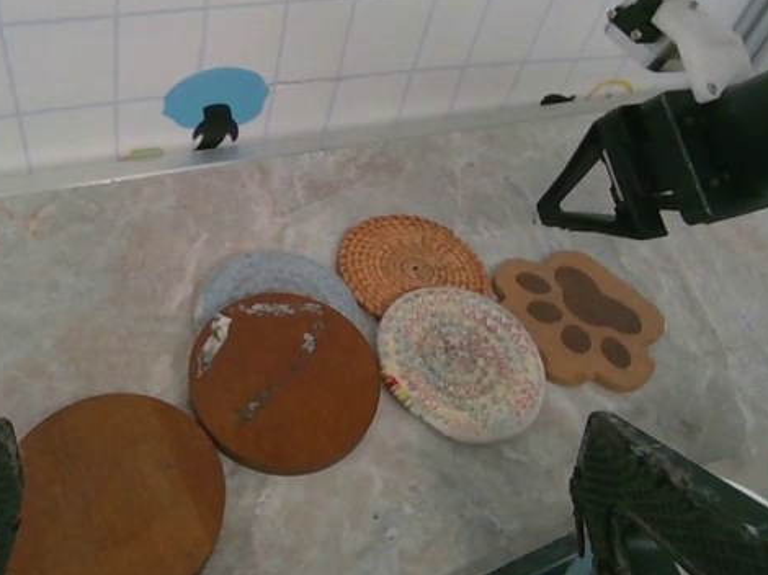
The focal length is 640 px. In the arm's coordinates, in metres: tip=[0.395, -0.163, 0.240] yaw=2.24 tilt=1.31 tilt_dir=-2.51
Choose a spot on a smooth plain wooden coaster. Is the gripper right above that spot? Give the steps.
Smooth plain wooden coaster: at (115, 503)
Spot straight below the gripper: below the picture
Gap right in the picture ≈ -0.054 m
Gap up in the picture ≈ 0.088 m
Picture right, in the arm's axes = (cos(yaw), sin(yaw)) = (cos(2.24), sin(2.24)) = (-0.620, 0.784)
Picture up, in the arm's axes = (-sin(yaw), cos(yaw)) = (-0.784, -0.620)
Move = gap right × picture right + gap up × picture up = -0.054 × (-0.620, 0.784) + 0.088 × (-0.784, -0.620) = (-0.036, -0.097) m
New position = tip + move = (0.395, -0.163) + (-0.036, -0.097) = (0.359, -0.260) m
Length of the move = √((-0.036)² + (-0.097)²) = 0.103 m
Lined up (within 0.02 m)? 0.103 ≥ 0.02, so no
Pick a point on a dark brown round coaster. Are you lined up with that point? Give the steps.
Dark brown round coaster: at (281, 383)
Spot straight below the gripper: below the picture
Gap right in the picture ≈ 0.023 m
Gap up in the picture ≈ 0.159 m
Picture right, in the arm's axes = (cos(yaw), sin(yaw)) = (cos(2.24), sin(2.24)) = (-0.620, 0.784)
Picture up, in the arm's axes = (-sin(yaw), cos(yaw)) = (-0.784, -0.620)
Move = gap right × picture right + gap up × picture up = 0.023 × (-0.620, 0.784) + 0.159 × (-0.784, -0.620) = (-0.139, -0.081) m
New position = tip + move = (0.395, -0.163) + (-0.139, -0.081) = (0.256, -0.244) m
Length of the move = √((-0.139)² + (-0.081)²) = 0.161 m
Lined up (within 0.02 m)? 0.161 ≥ 0.02, so no
